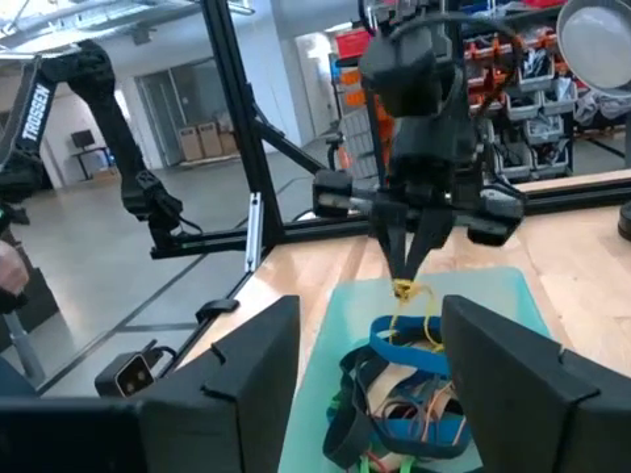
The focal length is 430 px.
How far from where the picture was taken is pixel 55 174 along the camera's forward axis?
197.00 inches

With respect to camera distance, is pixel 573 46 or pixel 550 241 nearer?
pixel 573 46

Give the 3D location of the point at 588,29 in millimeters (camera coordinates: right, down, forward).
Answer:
(290, -220, 441)

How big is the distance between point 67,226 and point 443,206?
5.501 metres

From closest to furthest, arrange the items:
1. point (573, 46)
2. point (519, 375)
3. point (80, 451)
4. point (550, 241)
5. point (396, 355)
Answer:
point (80, 451) < point (519, 375) < point (396, 355) < point (573, 46) < point (550, 241)

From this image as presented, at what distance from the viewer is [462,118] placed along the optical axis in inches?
13.15

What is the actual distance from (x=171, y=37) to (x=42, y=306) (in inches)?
139.72

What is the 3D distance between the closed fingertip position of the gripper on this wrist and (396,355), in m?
0.244

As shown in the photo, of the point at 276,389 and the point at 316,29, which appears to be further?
the point at 316,29

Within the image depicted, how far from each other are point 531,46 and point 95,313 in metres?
2.964

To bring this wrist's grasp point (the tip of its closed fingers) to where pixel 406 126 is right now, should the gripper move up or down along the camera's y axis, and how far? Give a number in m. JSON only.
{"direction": "up", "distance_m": 0.107}

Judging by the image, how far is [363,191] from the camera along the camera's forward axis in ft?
1.237

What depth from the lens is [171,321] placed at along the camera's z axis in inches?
98.19

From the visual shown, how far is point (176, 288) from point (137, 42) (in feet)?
11.847

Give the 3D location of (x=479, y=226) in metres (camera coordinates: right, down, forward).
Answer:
(0.146, -0.009, 0.374)

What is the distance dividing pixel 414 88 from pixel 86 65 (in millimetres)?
603

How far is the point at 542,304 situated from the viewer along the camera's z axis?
0.452m

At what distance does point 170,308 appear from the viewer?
2.673 metres

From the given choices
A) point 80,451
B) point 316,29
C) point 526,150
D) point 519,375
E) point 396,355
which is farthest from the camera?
point 316,29

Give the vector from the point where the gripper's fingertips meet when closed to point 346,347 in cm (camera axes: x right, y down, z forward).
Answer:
(1.9, 9.8, 33.8)

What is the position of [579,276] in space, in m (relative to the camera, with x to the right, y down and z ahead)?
(0.308, 0.047, 0.485)

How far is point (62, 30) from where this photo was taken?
5026 mm

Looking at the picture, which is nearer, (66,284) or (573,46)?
(573,46)

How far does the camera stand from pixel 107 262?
3884 mm

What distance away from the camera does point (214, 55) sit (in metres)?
0.712

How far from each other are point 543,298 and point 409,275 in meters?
0.207

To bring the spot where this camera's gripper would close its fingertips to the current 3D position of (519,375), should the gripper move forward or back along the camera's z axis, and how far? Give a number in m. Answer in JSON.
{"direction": "back", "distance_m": 0.039}
